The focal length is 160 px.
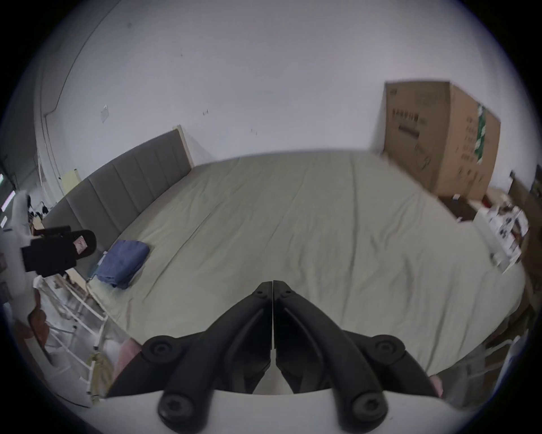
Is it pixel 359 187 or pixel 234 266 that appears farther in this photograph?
pixel 359 187

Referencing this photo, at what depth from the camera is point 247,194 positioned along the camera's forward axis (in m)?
0.644

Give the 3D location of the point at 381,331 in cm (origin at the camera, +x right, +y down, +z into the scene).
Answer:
(20.3, 20.8, 19.8)

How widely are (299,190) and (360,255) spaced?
347 mm

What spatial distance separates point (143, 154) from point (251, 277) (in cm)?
96.9

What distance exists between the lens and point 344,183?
1.979 ft

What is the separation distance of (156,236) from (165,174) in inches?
23.91

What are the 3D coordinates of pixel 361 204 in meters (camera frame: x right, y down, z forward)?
(0.304, -0.042, 0.483)

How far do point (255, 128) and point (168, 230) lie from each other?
86.1cm

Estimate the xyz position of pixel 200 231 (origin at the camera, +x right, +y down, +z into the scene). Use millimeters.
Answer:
(-238, 48, 504)

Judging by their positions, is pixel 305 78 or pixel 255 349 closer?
pixel 255 349

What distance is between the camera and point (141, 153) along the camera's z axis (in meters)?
0.707

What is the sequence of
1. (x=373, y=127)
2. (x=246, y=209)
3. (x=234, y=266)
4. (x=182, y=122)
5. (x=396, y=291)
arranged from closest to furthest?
1. (x=396, y=291)
2. (x=234, y=266)
3. (x=246, y=209)
4. (x=373, y=127)
5. (x=182, y=122)

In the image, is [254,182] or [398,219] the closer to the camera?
[398,219]

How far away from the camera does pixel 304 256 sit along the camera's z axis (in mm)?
371

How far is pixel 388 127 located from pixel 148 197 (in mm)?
1600

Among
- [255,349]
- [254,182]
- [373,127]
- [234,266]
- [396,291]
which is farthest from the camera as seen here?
[373,127]

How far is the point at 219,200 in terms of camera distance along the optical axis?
2.124 feet

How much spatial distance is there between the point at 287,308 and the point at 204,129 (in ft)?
4.280

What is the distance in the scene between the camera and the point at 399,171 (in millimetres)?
647

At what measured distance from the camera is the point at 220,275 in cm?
35.9

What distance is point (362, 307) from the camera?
24.7 centimetres

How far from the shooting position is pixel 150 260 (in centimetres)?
42.1
